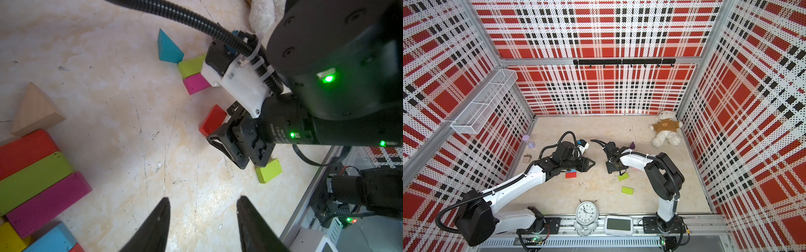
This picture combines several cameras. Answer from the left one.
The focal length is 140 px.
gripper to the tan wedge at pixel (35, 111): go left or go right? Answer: left
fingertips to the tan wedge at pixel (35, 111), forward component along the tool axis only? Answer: 8.1 centimeters
